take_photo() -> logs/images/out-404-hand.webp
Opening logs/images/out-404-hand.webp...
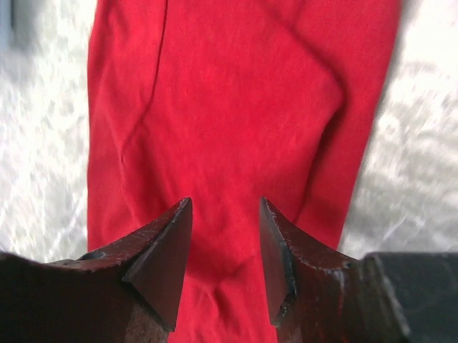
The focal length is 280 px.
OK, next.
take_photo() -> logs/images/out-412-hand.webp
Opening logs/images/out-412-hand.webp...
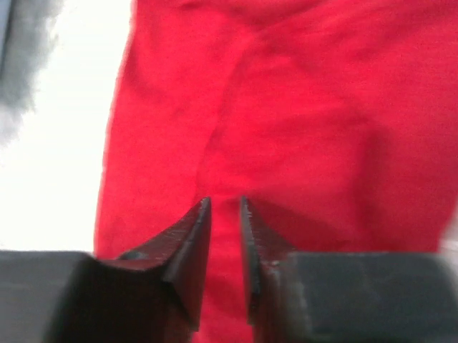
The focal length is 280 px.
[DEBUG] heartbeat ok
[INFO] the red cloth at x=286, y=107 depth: 16.9 cm.
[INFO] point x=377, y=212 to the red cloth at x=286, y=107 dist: 7.9 cm.
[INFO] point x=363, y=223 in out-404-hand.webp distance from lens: 16.0 cm.
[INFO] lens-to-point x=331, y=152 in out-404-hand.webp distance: 15.6 cm.
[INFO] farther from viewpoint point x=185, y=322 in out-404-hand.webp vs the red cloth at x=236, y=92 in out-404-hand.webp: Point x=185, y=322 in out-404-hand.webp.
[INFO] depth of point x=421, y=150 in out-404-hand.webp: 13.9 cm.
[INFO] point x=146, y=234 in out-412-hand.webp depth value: 22.1 cm.
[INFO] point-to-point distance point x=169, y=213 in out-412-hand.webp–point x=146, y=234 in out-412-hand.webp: 3.0 cm.
